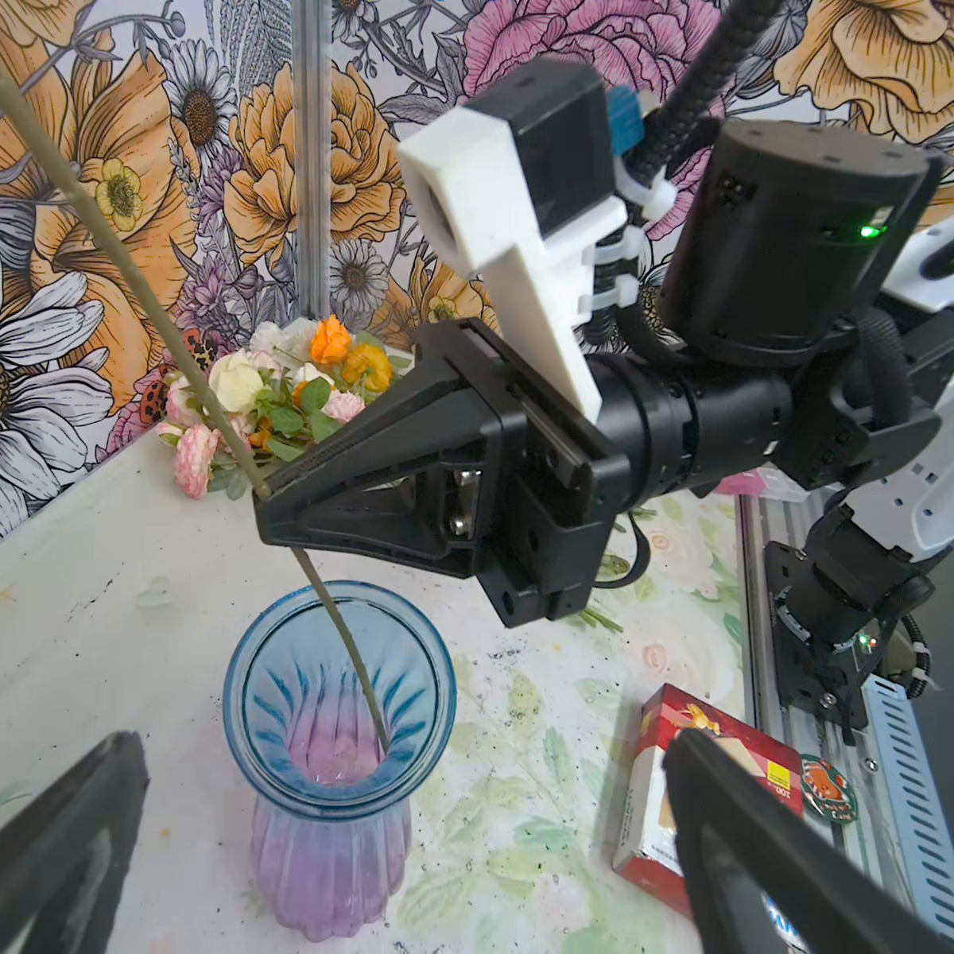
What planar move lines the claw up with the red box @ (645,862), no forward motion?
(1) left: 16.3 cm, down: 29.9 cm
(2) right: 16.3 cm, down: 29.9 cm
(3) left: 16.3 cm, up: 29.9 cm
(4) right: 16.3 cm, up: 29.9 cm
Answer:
2
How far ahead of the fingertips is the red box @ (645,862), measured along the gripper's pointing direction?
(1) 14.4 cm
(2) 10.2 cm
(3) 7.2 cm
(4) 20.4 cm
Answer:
1
